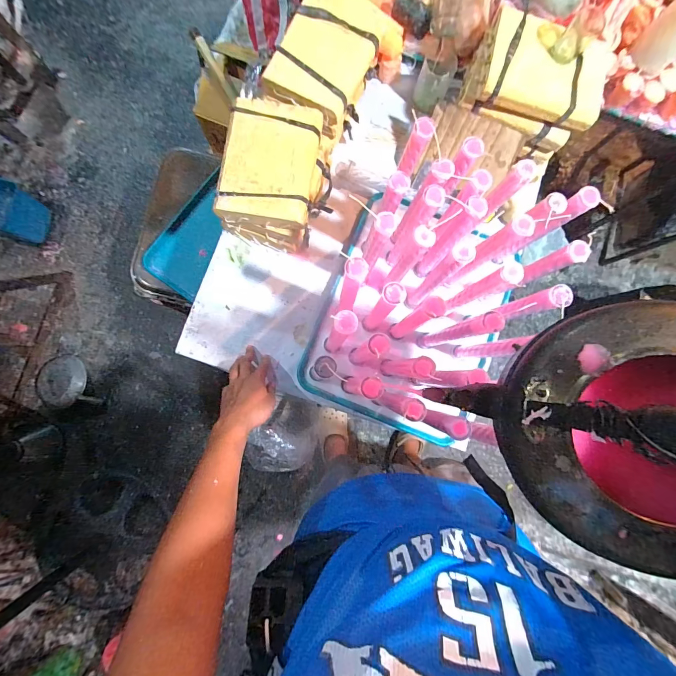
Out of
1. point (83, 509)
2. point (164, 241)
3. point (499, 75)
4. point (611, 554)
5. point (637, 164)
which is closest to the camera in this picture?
point (611, 554)

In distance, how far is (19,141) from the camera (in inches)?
54.18

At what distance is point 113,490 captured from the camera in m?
1.38

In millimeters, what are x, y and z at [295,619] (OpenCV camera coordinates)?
(-46, 302, 367)

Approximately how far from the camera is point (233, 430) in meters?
0.51

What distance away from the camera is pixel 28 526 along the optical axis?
1.35 metres

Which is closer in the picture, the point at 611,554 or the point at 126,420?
the point at 611,554

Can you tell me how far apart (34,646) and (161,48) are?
241.5cm

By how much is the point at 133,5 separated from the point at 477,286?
77.55 inches

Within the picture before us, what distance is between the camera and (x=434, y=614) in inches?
11.01

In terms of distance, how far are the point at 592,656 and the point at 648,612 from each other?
1.44 meters

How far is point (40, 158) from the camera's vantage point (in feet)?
4.62

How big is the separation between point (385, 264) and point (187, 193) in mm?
686

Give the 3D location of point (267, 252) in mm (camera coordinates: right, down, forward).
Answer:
(-149, -180, 723)

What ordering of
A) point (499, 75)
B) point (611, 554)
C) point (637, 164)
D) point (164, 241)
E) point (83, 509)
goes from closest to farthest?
point (611, 554)
point (499, 75)
point (164, 241)
point (83, 509)
point (637, 164)

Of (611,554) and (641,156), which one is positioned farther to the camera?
(641,156)

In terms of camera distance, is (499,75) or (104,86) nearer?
(499,75)

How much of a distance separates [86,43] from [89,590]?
7.349ft

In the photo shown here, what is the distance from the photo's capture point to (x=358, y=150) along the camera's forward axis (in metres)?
0.74

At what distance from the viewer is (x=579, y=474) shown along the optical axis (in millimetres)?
258

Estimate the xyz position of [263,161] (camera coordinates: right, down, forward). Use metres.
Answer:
(-0.132, -0.310, 0.602)

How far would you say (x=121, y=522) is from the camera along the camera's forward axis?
134.9cm

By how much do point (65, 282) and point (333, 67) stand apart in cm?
133.9
